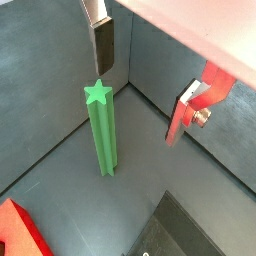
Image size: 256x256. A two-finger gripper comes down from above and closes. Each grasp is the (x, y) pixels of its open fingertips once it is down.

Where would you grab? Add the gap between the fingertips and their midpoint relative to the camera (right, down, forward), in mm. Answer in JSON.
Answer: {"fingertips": [[81, 118], [121, 109]], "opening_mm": 55, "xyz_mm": [-32, -16, 213]}

